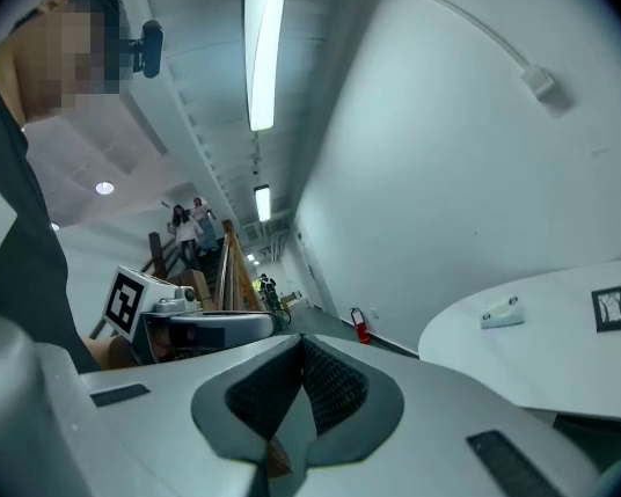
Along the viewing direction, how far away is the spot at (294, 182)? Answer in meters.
2.635 m.
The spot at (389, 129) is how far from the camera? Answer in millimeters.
826 mm.
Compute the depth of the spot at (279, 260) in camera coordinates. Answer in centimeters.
496.7 cm.
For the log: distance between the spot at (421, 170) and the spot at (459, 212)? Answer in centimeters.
27.8 cm.
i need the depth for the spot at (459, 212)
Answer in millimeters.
656 mm.
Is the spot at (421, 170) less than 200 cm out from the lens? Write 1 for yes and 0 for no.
1
